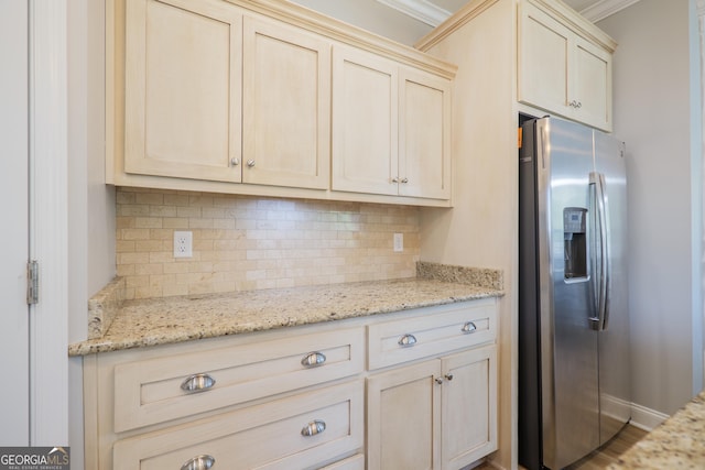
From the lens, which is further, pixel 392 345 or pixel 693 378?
pixel 693 378

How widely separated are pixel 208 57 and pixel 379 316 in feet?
4.17

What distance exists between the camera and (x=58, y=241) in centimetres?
85

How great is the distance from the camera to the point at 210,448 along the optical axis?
1.03 metres

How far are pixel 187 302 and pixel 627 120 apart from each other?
9.57 ft

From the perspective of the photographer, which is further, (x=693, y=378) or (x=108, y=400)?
(x=693, y=378)

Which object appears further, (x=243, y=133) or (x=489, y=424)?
(x=489, y=424)

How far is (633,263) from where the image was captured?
7.33 ft

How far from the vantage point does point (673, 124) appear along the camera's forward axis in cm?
206

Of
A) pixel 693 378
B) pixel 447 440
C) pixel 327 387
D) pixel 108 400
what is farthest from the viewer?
pixel 693 378

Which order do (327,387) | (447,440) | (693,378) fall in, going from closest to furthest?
(327,387)
(447,440)
(693,378)

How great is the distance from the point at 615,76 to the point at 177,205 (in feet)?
9.60

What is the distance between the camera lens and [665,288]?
6.83ft

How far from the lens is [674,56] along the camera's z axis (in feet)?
6.72

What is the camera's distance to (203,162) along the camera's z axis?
1.34 metres

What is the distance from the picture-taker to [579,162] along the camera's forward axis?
1.79 meters

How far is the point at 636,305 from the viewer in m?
2.22

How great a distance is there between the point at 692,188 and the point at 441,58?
1716 mm

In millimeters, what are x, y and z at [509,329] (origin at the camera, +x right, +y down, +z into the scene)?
(828, 500, 1739)

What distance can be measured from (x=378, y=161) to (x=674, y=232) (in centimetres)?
192

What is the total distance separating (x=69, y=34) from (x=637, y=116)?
2.97 meters

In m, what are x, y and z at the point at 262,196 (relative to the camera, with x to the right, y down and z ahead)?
(-0.45, -0.19, 1.67)

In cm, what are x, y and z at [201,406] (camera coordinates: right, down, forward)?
(-47, 53, 102)
